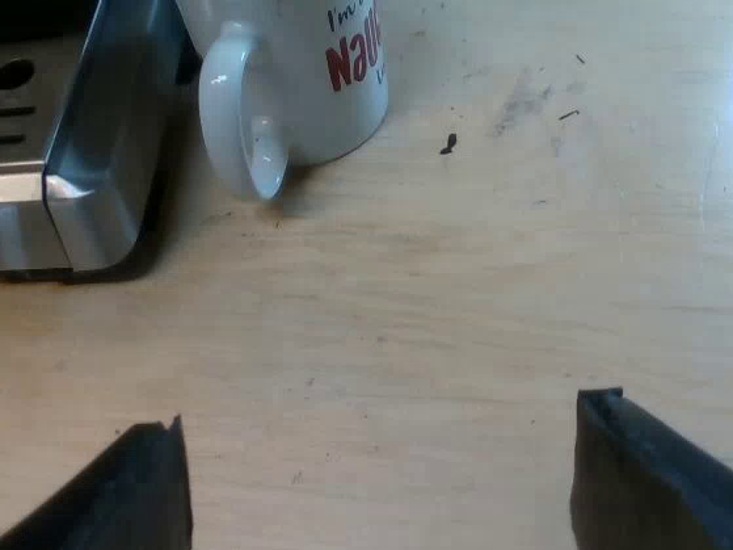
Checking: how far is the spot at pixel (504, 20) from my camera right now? 408 millimeters
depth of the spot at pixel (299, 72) 327 millimeters
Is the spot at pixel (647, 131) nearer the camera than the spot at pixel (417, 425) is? no
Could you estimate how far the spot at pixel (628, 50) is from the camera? 385 millimeters
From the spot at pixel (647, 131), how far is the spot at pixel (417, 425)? 169 millimeters
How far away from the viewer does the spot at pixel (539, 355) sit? 304 millimeters
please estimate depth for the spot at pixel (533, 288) 320 millimeters
